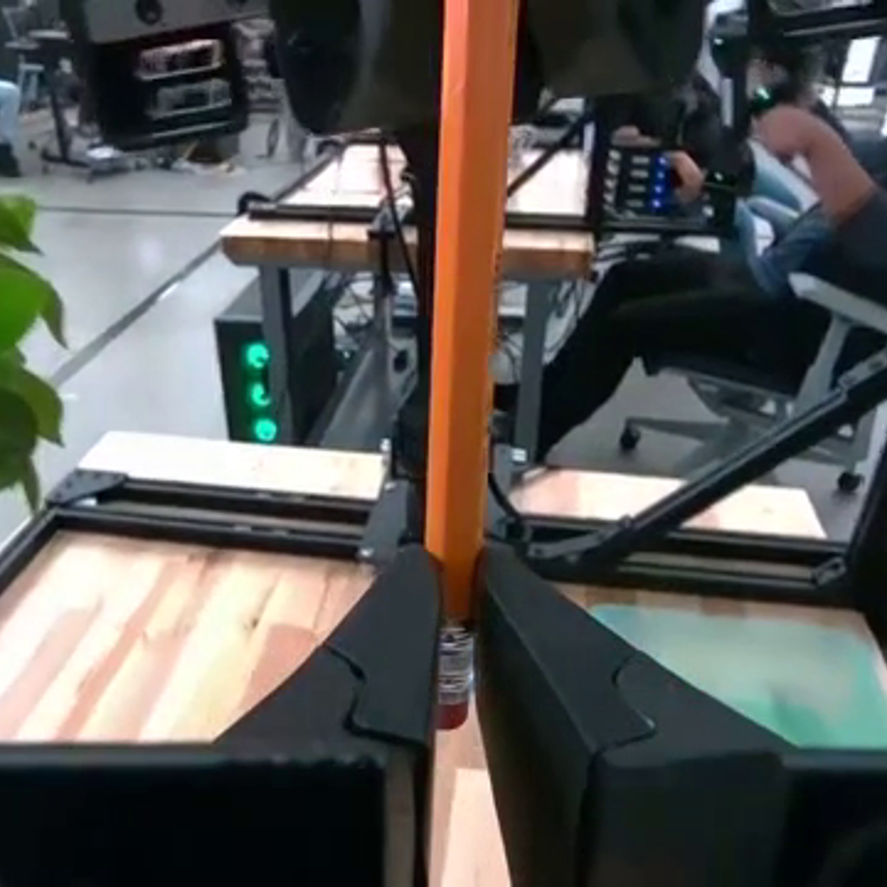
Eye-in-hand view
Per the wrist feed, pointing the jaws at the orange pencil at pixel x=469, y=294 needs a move up.
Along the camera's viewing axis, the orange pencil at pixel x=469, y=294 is 3.6 in out.
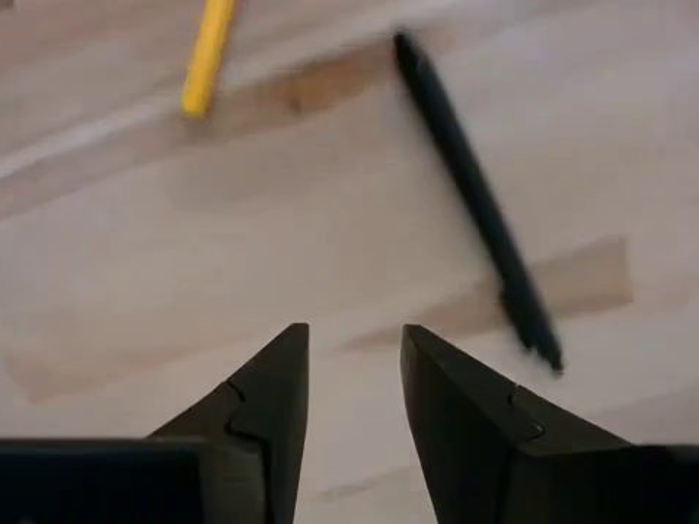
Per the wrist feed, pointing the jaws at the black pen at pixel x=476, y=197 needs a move up.
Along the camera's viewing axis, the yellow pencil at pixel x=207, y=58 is 5.6 in out.
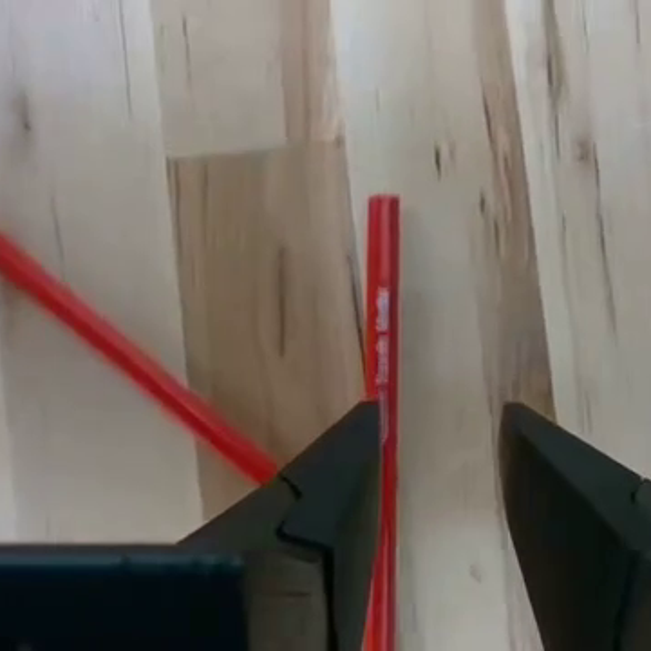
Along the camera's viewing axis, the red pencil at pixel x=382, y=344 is 5.5 in out.
